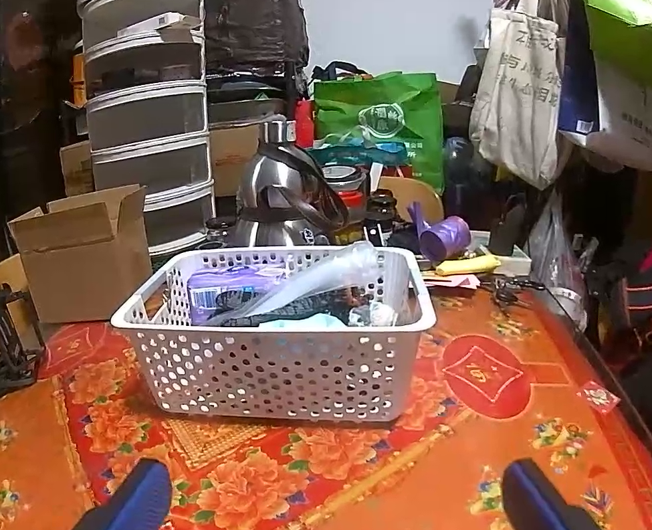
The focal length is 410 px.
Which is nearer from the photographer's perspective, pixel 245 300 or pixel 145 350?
pixel 145 350

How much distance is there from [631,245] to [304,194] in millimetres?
759

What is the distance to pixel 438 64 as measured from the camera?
52.51 inches

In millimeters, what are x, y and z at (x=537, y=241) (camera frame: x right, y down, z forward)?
(482, -70, 857)

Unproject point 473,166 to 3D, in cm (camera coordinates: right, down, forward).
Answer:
(44.1, -31.5, 117.6)

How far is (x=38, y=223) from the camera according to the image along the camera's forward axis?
52.9 cm

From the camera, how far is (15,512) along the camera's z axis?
10.11 inches

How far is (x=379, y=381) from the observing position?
34.9 cm

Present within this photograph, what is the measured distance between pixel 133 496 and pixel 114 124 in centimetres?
70.4

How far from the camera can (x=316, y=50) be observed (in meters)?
1.324

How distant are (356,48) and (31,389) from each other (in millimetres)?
1383

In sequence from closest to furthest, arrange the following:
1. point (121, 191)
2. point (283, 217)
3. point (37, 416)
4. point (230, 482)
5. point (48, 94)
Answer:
point (230, 482) → point (37, 416) → point (283, 217) → point (121, 191) → point (48, 94)

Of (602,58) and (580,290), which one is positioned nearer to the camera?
(602,58)

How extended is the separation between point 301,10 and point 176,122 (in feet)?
2.271

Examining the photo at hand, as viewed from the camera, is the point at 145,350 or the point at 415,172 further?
the point at 415,172

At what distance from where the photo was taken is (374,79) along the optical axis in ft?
3.546

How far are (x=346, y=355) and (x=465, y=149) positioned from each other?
3.370 feet

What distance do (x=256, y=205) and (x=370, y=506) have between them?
1.368 feet

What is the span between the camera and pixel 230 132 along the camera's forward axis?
41.56 inches

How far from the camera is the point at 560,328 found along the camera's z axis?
553mm

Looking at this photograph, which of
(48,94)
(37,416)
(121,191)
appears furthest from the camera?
(48,94)

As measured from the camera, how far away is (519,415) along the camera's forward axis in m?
0.384

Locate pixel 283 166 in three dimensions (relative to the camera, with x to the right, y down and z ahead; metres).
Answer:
(-0.058, -0.137, 0.553)
